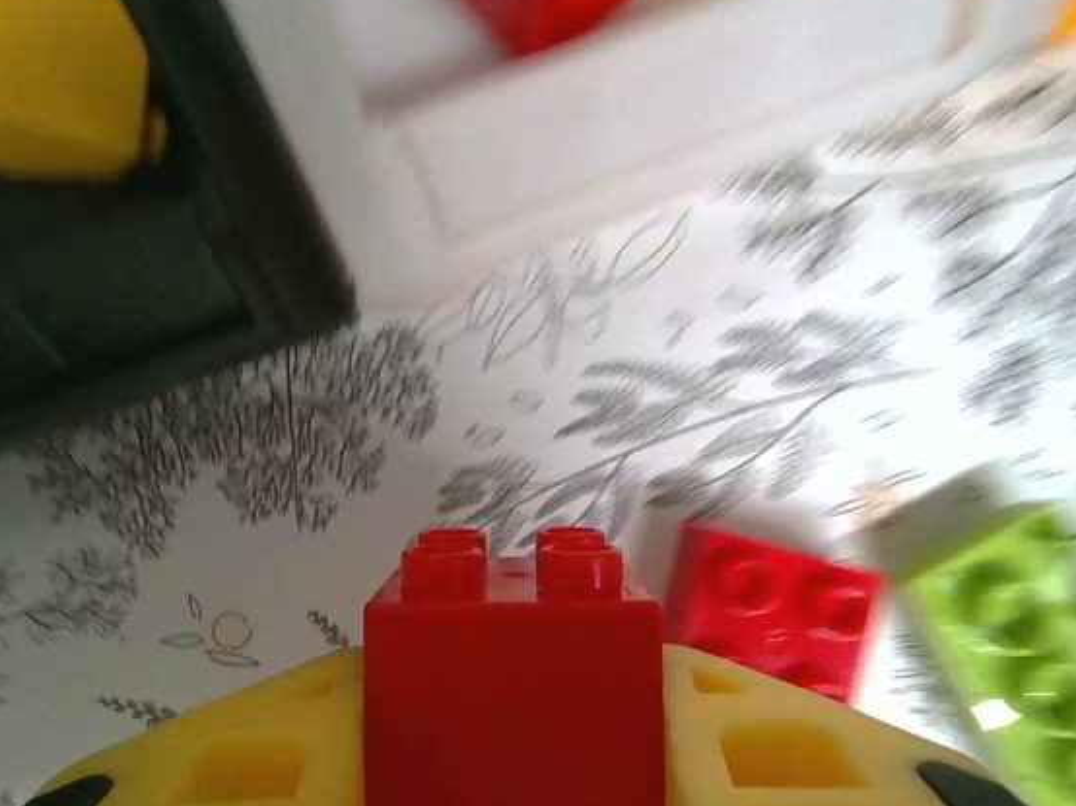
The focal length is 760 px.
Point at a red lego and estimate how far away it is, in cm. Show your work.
Location: (515, 733)
Edges: (366, 701), (661, 701)
Span in the image = 661 - 366 = 295 px
Actual span: about 3.1 cm
Distance from the camera = focal length * actual span / span in the image = 760 * 3.1 / 295 = 8.0 cm
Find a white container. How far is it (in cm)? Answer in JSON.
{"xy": [455, 156], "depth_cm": 11.0}
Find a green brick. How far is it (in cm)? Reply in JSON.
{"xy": [1010, 601], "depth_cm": 13.5}
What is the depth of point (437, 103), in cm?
10.6
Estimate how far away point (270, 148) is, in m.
0.099
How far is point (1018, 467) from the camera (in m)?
0.148
